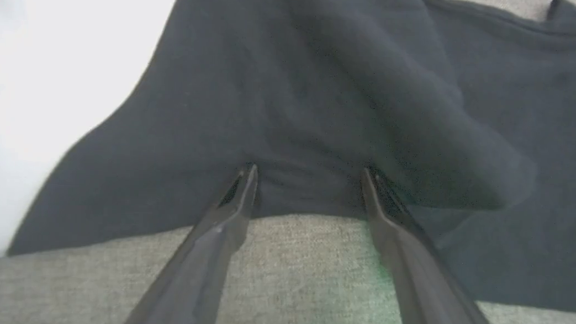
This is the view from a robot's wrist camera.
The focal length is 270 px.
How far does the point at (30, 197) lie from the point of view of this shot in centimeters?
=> From the lens, the point at (30, 197) is about 9.9 centimetres away.
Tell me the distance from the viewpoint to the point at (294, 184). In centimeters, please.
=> Looking through the camera, the point at (294, 184) is about 10.4 centimetres away.
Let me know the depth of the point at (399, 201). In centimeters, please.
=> In this image, the depth of the point at (399, 201) is roughly 8.6 centimetres.
